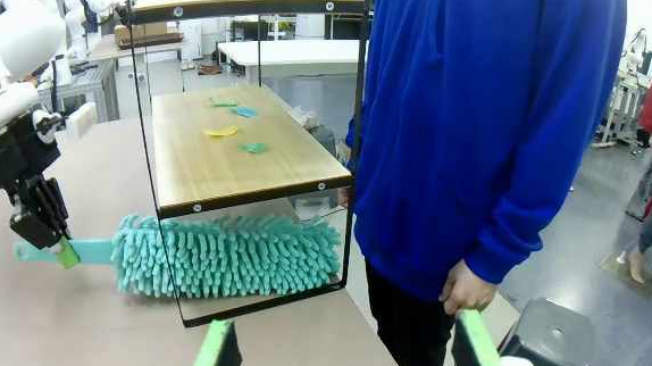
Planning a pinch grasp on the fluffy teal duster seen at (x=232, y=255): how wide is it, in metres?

0.099 m.

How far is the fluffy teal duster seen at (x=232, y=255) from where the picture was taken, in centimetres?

47.5 cm.

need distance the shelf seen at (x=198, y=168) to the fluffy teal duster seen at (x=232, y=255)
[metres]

0.112 m.

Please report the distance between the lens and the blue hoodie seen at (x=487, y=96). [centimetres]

44.0 cm.

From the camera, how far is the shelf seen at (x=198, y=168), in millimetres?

432 mm.

